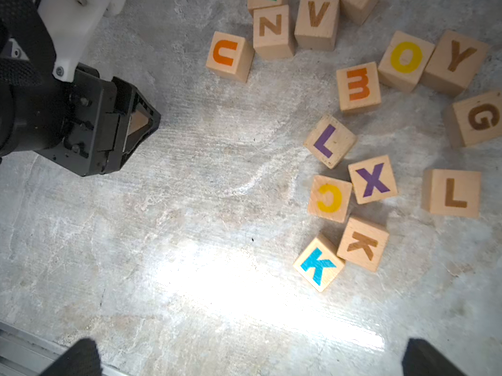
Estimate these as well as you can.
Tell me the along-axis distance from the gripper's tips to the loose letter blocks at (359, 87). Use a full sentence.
The approach-axis offset between the TCP and the loose letter blocks at (359, 87) is 0.180 meters.

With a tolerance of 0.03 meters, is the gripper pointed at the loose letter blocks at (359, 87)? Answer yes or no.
no

